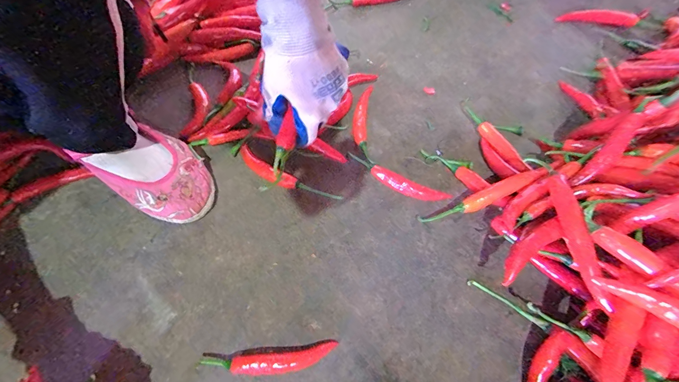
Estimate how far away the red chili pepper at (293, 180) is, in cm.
41.8
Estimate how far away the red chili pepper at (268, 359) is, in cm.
32.1
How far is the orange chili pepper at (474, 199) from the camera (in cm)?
38.5
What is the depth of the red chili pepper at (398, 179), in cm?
41.6
